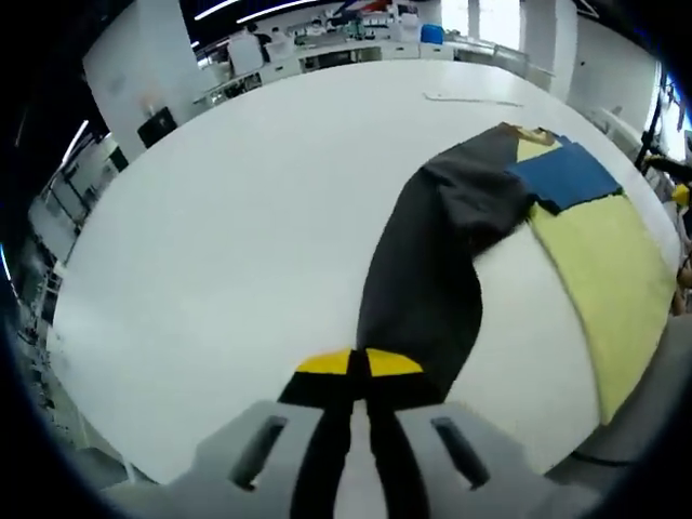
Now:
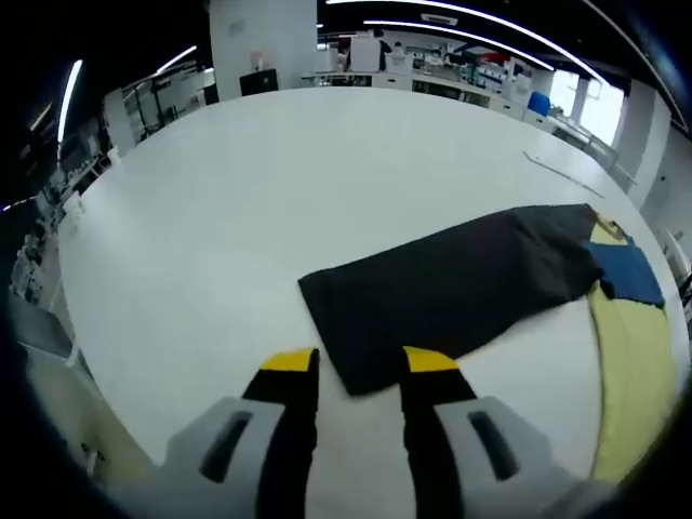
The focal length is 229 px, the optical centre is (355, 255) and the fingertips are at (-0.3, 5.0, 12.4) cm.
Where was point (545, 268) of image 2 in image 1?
[475, 214]
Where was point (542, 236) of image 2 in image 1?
[463, 180]
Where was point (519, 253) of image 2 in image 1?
[444, 208]
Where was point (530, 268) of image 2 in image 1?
[458, 221]
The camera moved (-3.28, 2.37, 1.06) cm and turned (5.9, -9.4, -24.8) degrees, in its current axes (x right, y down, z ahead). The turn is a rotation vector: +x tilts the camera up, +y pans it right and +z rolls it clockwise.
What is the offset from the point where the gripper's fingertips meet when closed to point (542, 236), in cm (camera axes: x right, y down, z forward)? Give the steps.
In image 1: (463, 180)
Lens distortion: too large to triangulate
Depth: about 18.0 cm
Right of the camera: about 19.5 cm
Down from the camera: about -2.1 cm
Offset = (right, down, depth) - fingertips = (19.5, -2.1, 18.0) - (-0.3, 5.0, 12.4) = (19.8, -7.1, 5.6) cm
If I closed now, would that point be between the fingertips? no
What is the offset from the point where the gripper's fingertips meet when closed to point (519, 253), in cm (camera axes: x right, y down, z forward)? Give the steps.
In image 1: (444, 208)
Lens distortion: significant, but it mostly cancels in the depth
With the camera's turn undone = (444, 208) rotated by (-5.9, 9.4, 24.8) degrees = (496, 282)
Shift in y = 282 - 253 = 29 px
Pixels from centre = 282 - 255 = 27 px
Depth = (focal length * move down - pixels from centre * move ahead) / shift = (229 * 2.37 - 27 * 1.06) / 29 = (542.73 - 28.62) / 29 = 514.11 / 29 = 17.7 cm
Right of the camera: about 15.5 cm
Down from the camera: about -0.2 cm
Offset = (right, down, depth) - fingertips = (15.5, -0.2, 17.7) - (-0.3, 5.0, 12.4) = (15.8, -5.2, 5.3) cm
If I closed now, would that point be between the fingertips? no
